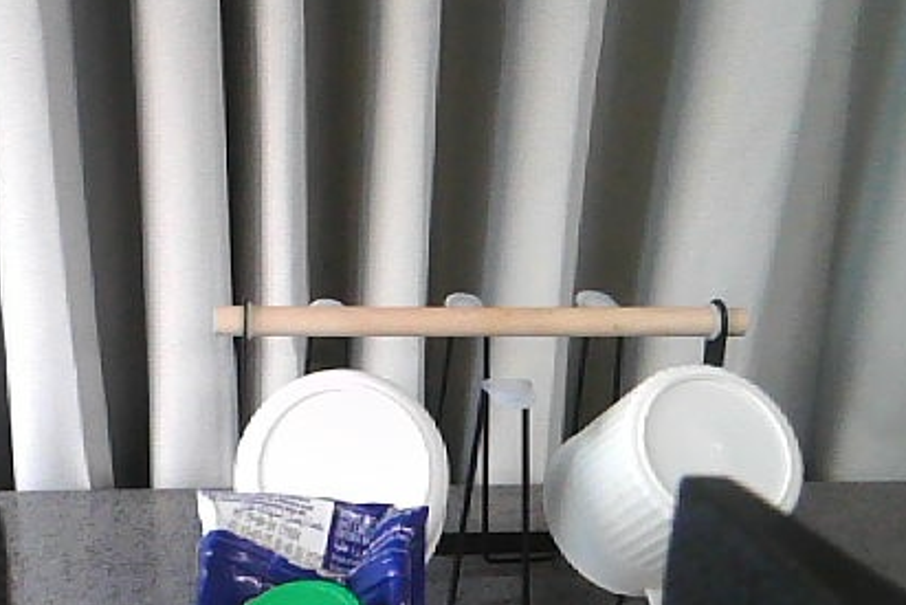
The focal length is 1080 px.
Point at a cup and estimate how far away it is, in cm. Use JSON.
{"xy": [693, 419], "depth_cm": 44.8}
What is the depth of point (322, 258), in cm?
64.9
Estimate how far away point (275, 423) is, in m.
0.442
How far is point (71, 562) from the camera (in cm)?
60.9
